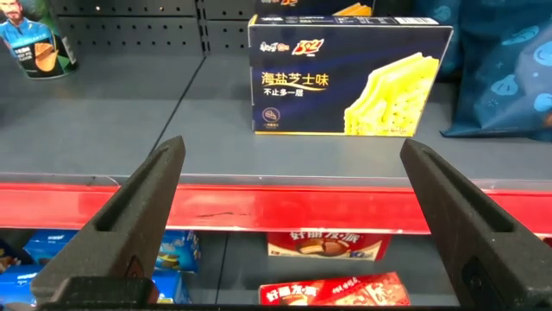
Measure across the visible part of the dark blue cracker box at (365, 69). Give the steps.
True size ≈ 15.9 cm
Endpoints: (251, 67), (437, 71)
Size in the image = √((437 - 251)² + (71 - 67)²) = 186 px
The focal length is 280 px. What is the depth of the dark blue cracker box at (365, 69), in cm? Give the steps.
Distance from the camera = focal length · true size / size in the image = 280 · 15.9 / 186 = 23.9 cm
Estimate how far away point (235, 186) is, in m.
0.241
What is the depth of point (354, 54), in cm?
23.3
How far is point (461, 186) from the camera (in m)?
0.094
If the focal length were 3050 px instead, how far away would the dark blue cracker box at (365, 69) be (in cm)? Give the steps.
Distance from the camera = focal length · true size / size in the image = 3050 · 15.9 / 186 = 260.7 cm
